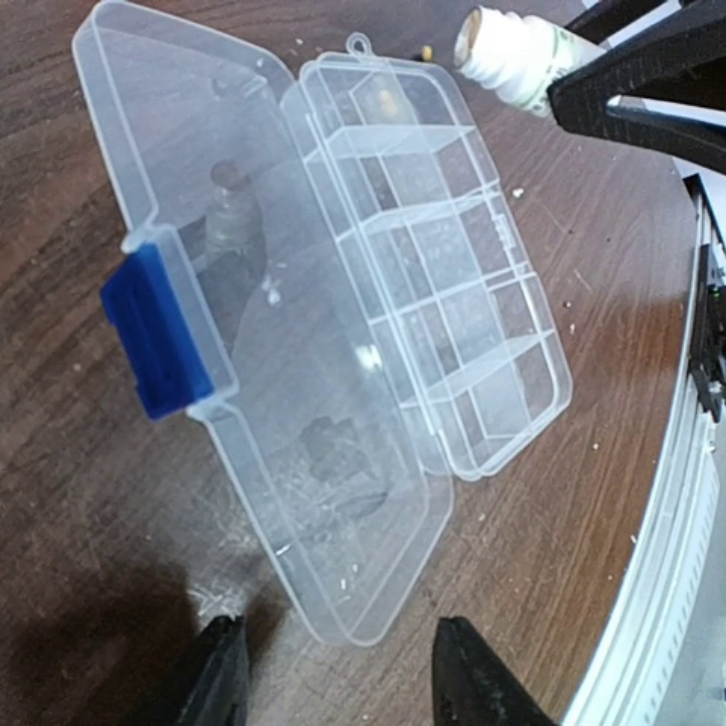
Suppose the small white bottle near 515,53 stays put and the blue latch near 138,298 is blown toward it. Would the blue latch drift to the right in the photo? yes
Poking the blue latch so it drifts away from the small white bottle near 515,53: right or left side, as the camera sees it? right
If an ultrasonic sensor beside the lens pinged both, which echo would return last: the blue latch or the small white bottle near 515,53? the small white bottle
